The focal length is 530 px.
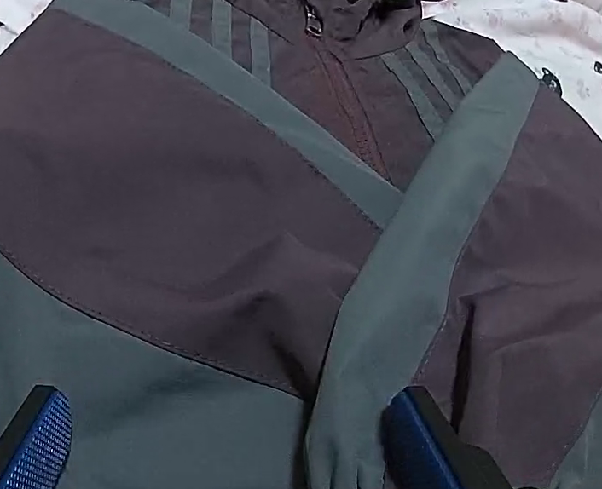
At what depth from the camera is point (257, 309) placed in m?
0.130

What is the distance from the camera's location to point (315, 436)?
109mm

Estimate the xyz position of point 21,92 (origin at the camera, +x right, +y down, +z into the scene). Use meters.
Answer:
(-0.093, -0.053, 0.153)

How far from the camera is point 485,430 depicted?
117 mm

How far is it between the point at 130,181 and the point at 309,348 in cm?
7.1

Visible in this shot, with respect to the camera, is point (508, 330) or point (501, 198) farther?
point (501, 198)

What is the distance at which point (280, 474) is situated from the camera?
0.109m

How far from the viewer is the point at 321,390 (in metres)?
0.117

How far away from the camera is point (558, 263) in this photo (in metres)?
0.168

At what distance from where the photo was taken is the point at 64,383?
0.107m

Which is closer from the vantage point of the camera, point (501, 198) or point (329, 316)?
point (329, 316)

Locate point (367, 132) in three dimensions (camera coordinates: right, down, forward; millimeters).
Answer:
(28, -46, 211)

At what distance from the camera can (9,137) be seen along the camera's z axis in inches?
5.52

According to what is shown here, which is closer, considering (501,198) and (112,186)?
(112,186)

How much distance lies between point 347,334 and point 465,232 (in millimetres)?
58

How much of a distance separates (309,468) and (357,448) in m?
0.011

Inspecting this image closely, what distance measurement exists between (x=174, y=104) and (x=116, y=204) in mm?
48

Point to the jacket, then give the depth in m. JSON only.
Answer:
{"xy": [136, 229], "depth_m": 0.139}
